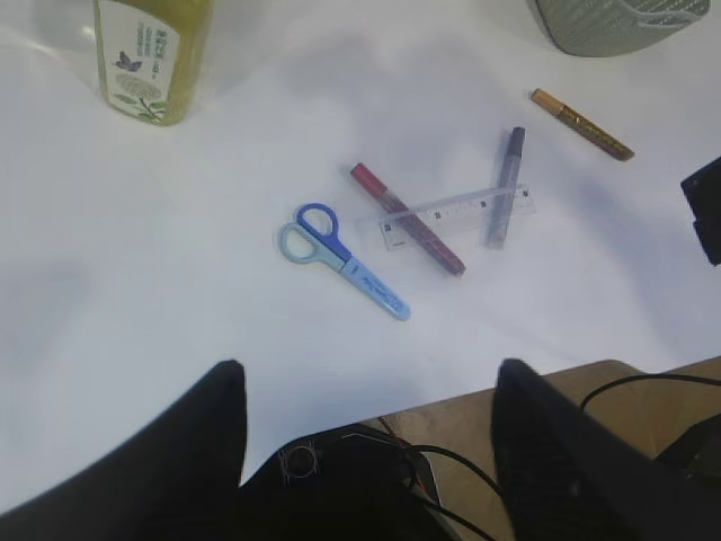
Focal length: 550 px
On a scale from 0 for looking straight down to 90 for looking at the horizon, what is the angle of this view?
25°
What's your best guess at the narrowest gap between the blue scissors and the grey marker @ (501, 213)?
0.104 meters
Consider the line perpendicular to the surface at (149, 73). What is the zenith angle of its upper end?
90°
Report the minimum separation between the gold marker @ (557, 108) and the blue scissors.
0.260 meters
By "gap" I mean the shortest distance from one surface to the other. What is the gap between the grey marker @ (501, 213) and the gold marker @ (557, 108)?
0.049 meters
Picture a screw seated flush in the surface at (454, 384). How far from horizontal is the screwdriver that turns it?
90°
